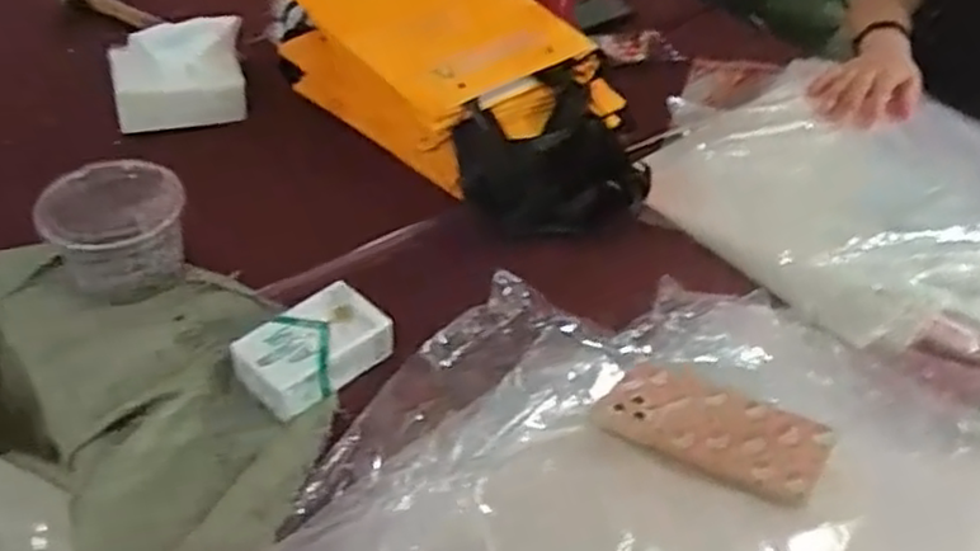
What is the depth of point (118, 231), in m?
0.702
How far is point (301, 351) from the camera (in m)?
0.662
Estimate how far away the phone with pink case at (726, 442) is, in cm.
63.2
